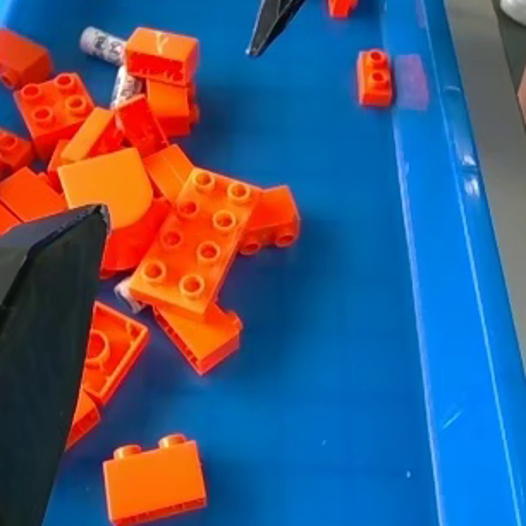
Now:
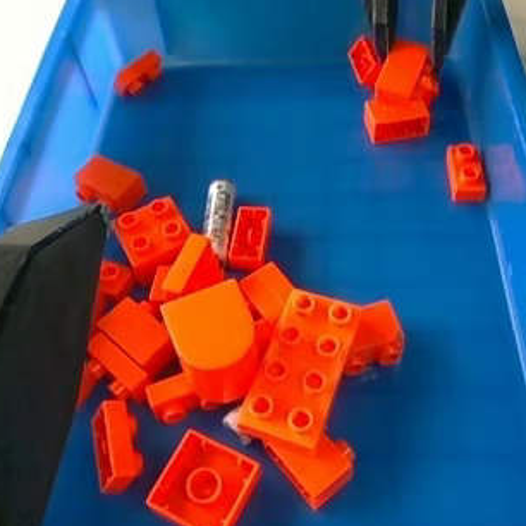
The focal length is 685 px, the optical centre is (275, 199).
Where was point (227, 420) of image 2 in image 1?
[119, 287]
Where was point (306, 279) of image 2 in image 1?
[208, 159]
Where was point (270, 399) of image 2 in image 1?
[163, 266]
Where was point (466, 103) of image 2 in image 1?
[382, 15]
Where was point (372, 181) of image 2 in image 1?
[283, 79]
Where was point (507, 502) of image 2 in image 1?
[383, 374]
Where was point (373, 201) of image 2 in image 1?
[282, 98]
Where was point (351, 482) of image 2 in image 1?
[237, 350]
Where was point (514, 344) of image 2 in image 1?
[404, 237]
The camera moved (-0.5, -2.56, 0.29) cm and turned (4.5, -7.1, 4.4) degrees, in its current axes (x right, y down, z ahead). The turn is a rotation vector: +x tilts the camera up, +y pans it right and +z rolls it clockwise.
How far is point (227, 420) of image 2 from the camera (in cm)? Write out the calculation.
Match in image 1: (119, 287)
Lens distortion: small
With the camera's turn undone = (119, 287) rotated by (-4.5, 7.1, -4.4) degrees = (214, 349)
Parallax in y = 349 - 420 = -71 px
Pixels from centre = 349 - 199 = 150 px
Depth = (focal length × move down - pixels from centre × move ahead) / parallax = (685 × (-2.56) - 150 × 0.29) / (-71) = (-1753.6 - 43.5) / (-71) = -1797.1 / (-71) = 25.3 cm
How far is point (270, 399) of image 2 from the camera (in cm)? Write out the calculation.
Match in image 1: (163, 266)
Lens distortion: small
With the camera's turn undone = (163, 266) rotated by (-4.5, 7.1, -4.4) degrees = (256, 325)
Parallax in y = 325 - 399 = -74 px
Pixels from centre = 325 - 199 = 126 px
Depth = (focal length × move down - pixels from centre × move ahead) / parallax = (685 × (-2.56) - 126 × 0.29) / (-74) = (-1753.6 - 36.54) / (-74) = -1790.14 / (-74) = 24.2 cm
